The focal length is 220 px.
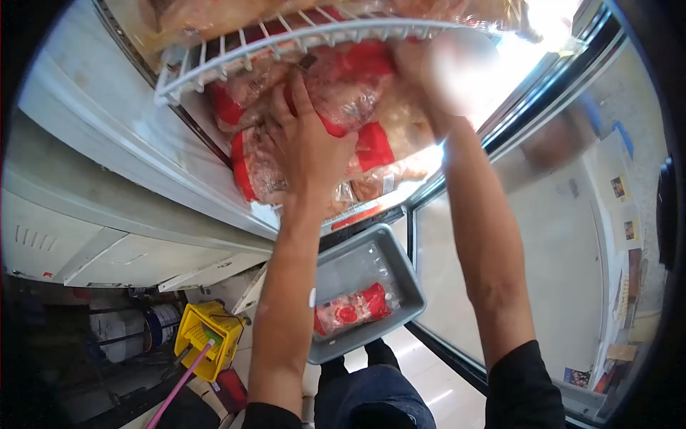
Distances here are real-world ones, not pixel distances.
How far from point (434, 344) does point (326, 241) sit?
0.583 m

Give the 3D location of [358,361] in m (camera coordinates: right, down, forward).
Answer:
(0.094, 0.693, 0.855)

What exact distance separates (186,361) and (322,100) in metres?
1.263

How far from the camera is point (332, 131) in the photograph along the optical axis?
0.828ft

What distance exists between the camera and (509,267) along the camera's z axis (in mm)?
163

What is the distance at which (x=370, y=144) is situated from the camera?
12.83 inches

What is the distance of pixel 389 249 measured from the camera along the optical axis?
2.693 feet

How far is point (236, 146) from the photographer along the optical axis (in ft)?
0.978

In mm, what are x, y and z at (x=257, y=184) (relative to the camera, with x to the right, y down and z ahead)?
(-110, -39, 287)

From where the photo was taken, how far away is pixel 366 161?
322mm

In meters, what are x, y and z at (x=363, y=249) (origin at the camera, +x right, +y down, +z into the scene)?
(0.094, 0.137, 0.820)

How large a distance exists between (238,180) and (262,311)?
7.14 inches

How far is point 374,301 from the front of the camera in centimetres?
71.1

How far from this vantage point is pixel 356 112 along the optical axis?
9.72 inches

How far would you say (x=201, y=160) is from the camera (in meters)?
0.208

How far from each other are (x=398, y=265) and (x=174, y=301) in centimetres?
134.4

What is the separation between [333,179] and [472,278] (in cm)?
19.6
